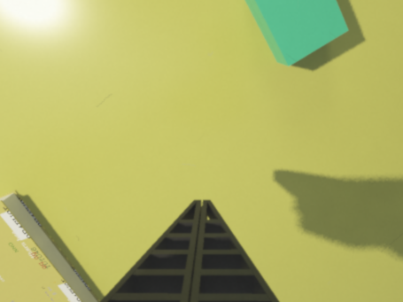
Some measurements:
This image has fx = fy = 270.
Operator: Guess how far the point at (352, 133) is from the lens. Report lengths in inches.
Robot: 7.2 in
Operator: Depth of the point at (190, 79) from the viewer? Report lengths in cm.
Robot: 17.6 cm
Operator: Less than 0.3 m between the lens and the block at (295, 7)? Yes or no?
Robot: yes
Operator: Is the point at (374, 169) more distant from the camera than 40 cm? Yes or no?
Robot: no
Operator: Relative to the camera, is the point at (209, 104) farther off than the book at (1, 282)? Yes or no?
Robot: no
